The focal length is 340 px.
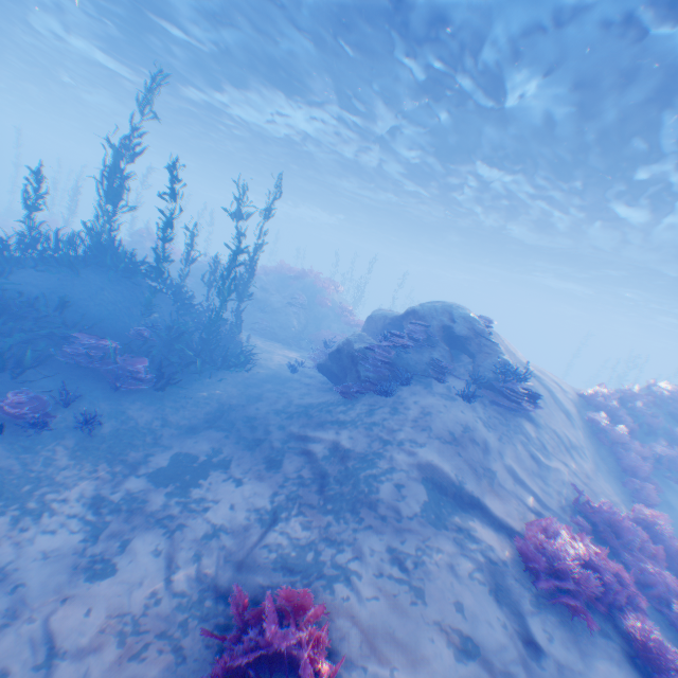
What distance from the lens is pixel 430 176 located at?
2217 cm

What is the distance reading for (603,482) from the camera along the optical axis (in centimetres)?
967

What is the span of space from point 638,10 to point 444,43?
5.10m

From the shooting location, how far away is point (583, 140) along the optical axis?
44.7 ft

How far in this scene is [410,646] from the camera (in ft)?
14.9

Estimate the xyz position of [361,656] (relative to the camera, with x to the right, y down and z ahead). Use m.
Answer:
(0.30, 4.13, 4.41)

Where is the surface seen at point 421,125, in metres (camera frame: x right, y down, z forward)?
(4.00, -10.40, 16.52)

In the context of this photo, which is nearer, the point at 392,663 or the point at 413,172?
the point at 392,663

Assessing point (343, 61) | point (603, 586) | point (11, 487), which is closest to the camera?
point (603, 586)

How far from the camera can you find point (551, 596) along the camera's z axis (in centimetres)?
547

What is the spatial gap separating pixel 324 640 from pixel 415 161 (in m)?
22.5

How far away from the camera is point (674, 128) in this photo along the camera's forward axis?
11492 millimetres

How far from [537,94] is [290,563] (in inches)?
629

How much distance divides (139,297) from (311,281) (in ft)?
43.1

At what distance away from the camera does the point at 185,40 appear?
16.0m

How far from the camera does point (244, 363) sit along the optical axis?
1292 cm

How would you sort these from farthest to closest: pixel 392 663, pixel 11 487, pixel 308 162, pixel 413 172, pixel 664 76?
pixel 308 162 > pixel 413 172 > pixel 664 76 > pixel 11 487 > pixel 392 663

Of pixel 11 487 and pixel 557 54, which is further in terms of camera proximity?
pixel 557 54

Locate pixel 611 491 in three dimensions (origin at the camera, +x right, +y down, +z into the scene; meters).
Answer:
(7.75, 4.32, 9.62)

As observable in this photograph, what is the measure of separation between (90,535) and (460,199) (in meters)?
26.5

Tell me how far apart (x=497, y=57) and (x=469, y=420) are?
1159 centimetres

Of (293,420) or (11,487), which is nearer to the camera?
(11,487)

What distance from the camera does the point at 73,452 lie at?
23.5 feet
